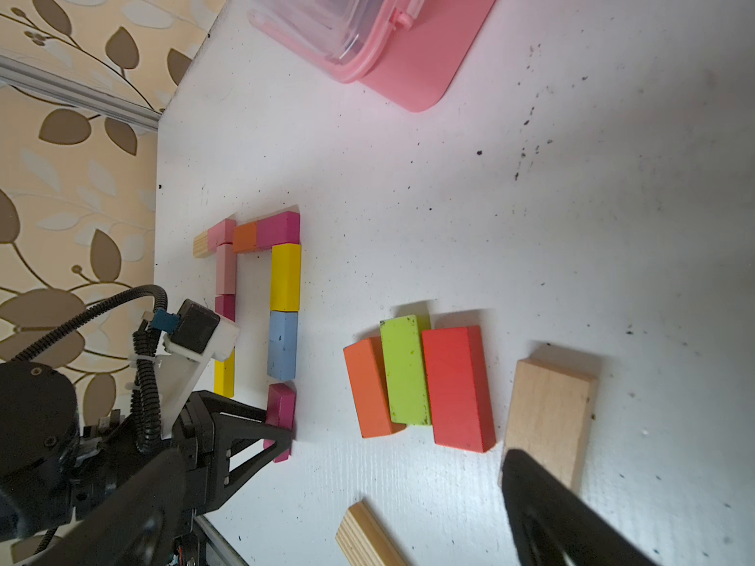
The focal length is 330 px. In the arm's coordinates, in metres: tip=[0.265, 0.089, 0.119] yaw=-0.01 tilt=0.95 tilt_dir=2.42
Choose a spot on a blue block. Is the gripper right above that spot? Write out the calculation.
Blue block: at (282, 344)
Going straight down, the gripper lands at: (496, 404)
Offset right in the picture ~ -0.186 m
Offset up in the picture ~ 0.020 m
Picture right, in the arm's axes = (cos(yaw), sin(yaw)) = (cos(-0.01), sin(-0.01)) = (1.000, -0.010)
Picture up, in the arm's axes = (-sin(yaw), cos(yaw)) = (0.010, 1.000)
Move = offset right * picture right + offset up * picture up = -0.186 * (1.000, -0.010) + 0.020 * (0.010, 1.000) = (-0.186, 0.022) m
New position = tip + move = (0.265, 0.089) + (-0.186, 0.022) = (0.079, 0.111) m
Length of the move = sqrt((-0.186)**2 + 0.022**2) = 0.187 m
Lined up (within 0.02 m)? 0.187 >= 0.02, so no
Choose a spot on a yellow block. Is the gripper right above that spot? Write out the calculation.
Yellow block: at (286, 278)
Going straight down, the gripper lands at: (496, 404)
Offset right in the picture ~ -0.179 m
Offset up in the picture ~ 0.077 m
Picture right, in the arm's axes = (cos(yaw), sin(yaw)) = (cos(-0.01), sin(-0.01)) = (1.000, -0.010)
Picture up, in the arm's axes = (-sin(yaw), cos(yaw)) = (0.010, 1.000)
Move = offset right * picture right + offset up * picture up = -0.179 * (1.000, -0.010) + 0.077 * (0.010, 1.000) = (-0.178, 0.079) m
New position = tip + move = (0.265, 0.089) + (-0.178, 0.079) = (0.087, 0.168) m
Length of the move = sqrt((-0.178)**2 + 0.079**2) = 0.195 m
Lined up (within 0.02 m)? 0.195 >= 0.02, so no
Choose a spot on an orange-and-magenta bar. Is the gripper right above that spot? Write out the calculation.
Orange-and-magenta bar: at (267, 233)
Going straight down, the gripper lands at: (496, 404)
Offset right in the picture ~ -0.209 m
Offset up in the picture ~ 0.122 m
Picture right, in the arm's axes = (cos(yaw), sin(yaw)) = (cos(-0.01), sin(-0.01)) = (1.000, -0.010)
Picture up, in the arm's axes = (-sin(yaw), cos(yaw)) = (0.010, 1.000)
Move = offset right * picture right + offset up * picture up = -0.209 * (1.000, -0.010) + 0.122 * (0.010, 1.000) = (-0.208, 0.124) m
New position = tip + move = (0.265, 0.089) + (-0.208, 0.124) = (0.057, 0.213) m
Length of the move = sqrt((-0.208)**2 + 0.124**2) = 0.242 m
Lined up (within 0.02 m)? 0.242 >= 0.02, so no
